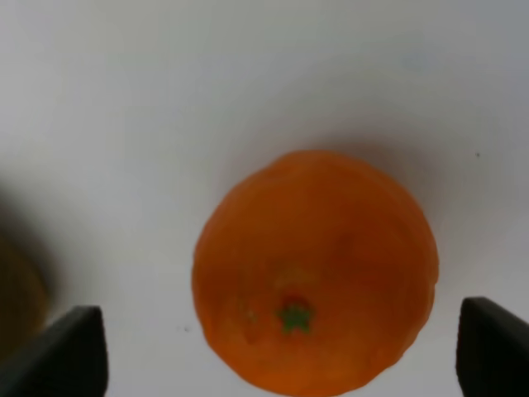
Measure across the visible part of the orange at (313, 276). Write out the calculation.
Real size ≈ 7.5 cm
Opposite edges: (237, 372), (391, 179)
Apparent size = √((391 − 237)² + (372 − 179)²) = 247 px
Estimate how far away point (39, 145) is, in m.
0.181
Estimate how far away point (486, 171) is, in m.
0.169
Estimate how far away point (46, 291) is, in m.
0.203
